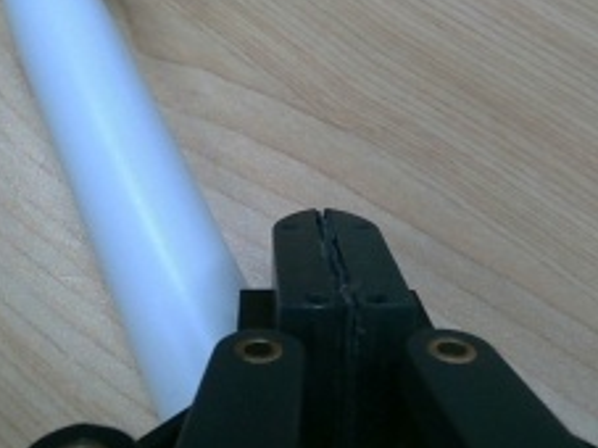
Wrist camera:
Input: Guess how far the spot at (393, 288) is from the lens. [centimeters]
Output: 8.3 cm
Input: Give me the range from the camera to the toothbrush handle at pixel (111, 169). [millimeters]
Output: 122 mm
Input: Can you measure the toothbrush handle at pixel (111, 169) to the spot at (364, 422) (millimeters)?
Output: 76 mm
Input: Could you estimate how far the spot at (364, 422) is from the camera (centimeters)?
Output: 8.0 cm
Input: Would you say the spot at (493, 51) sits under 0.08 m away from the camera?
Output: no
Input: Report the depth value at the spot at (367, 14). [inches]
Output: 6.3 in
